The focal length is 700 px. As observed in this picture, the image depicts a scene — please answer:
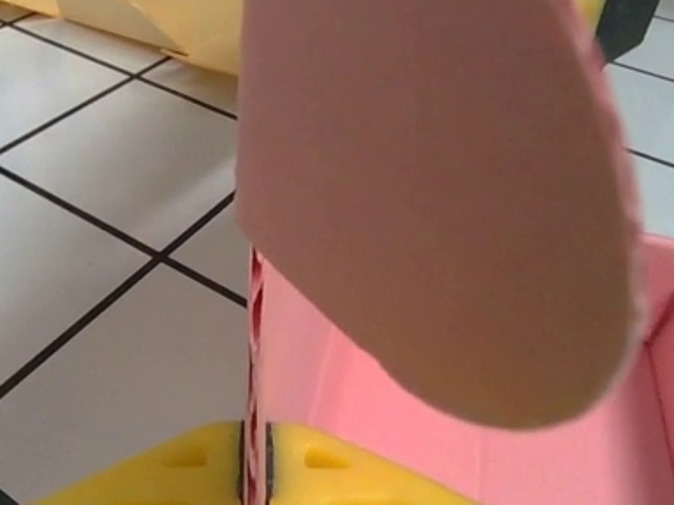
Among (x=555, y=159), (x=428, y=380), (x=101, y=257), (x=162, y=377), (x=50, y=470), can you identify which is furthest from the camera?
(x=101, y=257)

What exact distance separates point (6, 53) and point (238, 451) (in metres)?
0.350

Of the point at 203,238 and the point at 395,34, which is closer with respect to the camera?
the point at 395,34

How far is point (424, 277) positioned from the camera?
63 millimetres

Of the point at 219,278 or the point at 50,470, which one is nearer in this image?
the point at 50,470

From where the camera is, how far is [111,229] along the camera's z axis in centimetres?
26.5

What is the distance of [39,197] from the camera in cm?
27.2

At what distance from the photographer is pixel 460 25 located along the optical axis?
4.9cm

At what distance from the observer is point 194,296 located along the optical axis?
245 millimetres

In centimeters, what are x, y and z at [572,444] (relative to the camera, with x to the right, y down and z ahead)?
(6.9, 5.7, 22.2)

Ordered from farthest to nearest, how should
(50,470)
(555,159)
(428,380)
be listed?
1. (50,470)
2. (428,380)
3. (555,159)

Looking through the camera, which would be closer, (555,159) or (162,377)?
(555,159)

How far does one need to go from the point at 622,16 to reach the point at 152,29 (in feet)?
0.801

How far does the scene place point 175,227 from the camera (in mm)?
271

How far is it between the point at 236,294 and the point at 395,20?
0.204m

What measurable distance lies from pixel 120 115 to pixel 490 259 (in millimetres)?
300

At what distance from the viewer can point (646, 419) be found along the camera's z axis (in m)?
0.227

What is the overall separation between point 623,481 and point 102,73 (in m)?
0.295

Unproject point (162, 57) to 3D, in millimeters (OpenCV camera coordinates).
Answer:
(-97, -109, 373)

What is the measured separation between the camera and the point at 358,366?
0.232 metres

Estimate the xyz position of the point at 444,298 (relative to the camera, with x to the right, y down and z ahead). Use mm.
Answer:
(9, 4, 63)

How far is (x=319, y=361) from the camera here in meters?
0.227

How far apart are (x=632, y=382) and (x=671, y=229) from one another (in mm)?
106
